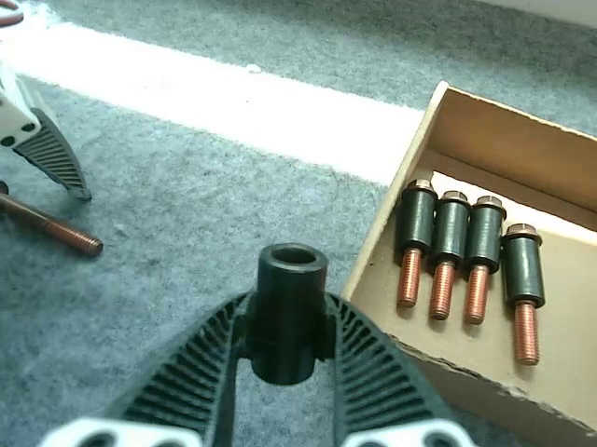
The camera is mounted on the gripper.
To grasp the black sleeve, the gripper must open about 23mm.
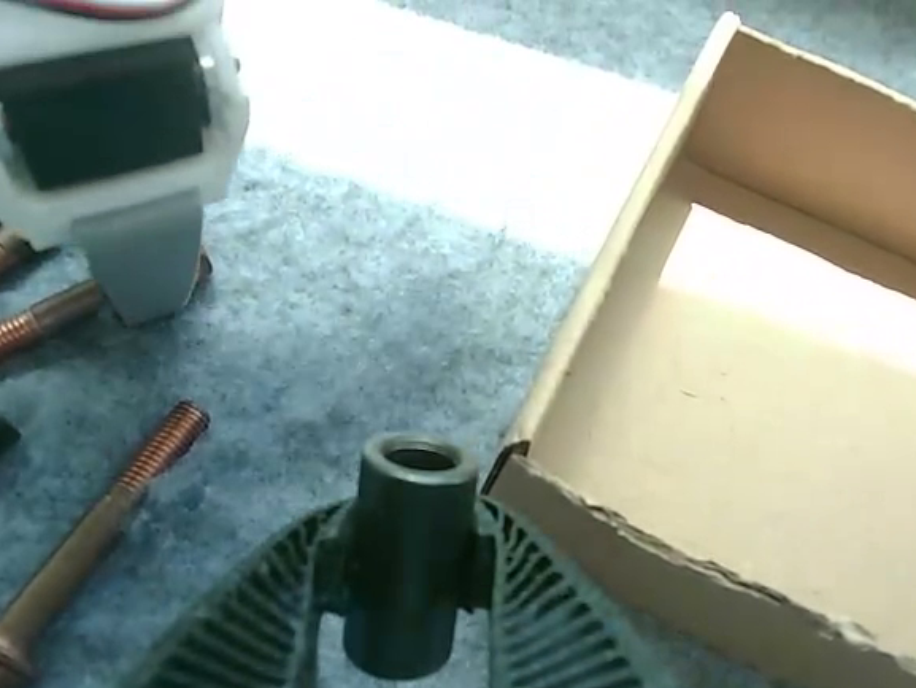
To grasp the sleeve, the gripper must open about 20mm.
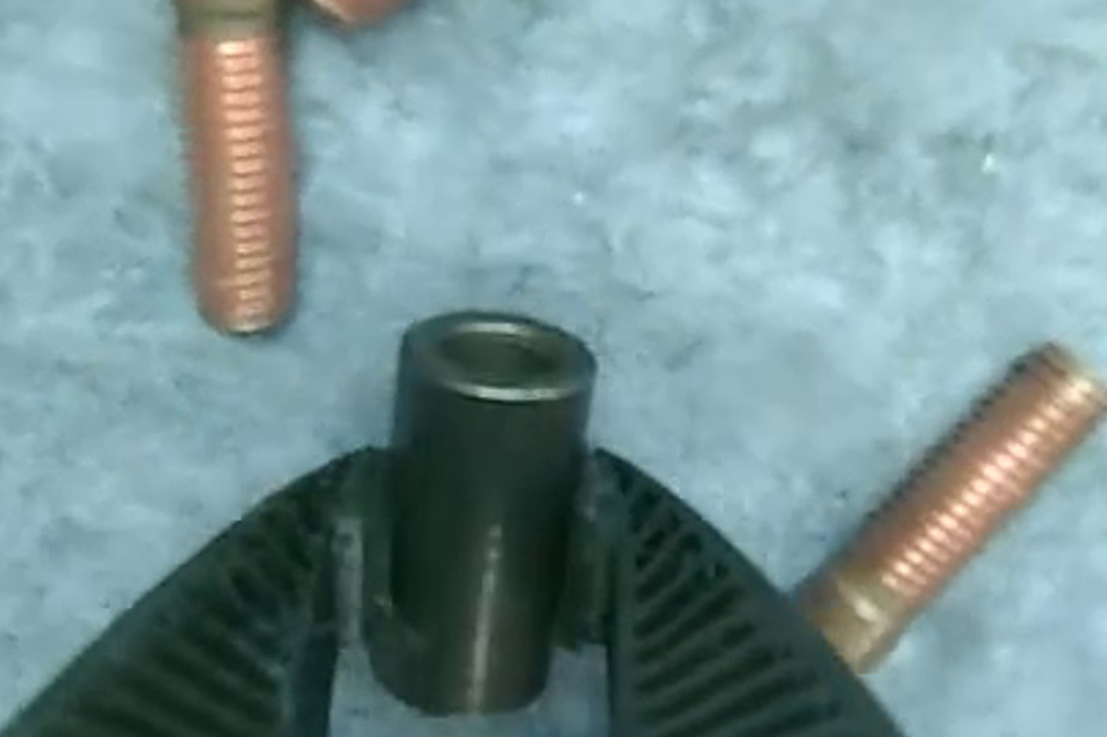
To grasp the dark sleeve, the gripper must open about 20mm.
